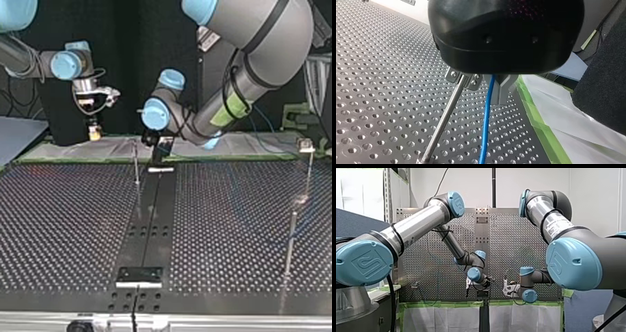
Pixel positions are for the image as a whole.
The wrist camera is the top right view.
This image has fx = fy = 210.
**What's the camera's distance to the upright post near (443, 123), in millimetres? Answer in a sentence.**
From the lens, the upright post near (443, 123) is about 204 millimetres away.

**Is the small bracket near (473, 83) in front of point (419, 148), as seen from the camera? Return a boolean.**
True

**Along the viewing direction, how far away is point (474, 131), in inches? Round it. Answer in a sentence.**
Point (474, 131) sits 12 inches from the camera.

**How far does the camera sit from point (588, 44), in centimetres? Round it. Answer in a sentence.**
In this image, the depth of point (588, 44) is roughly 124 centimetres.

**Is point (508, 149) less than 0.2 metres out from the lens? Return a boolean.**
False

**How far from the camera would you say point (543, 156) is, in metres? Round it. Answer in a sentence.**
Point (543, 156) sits 0.34 metres from the camera.

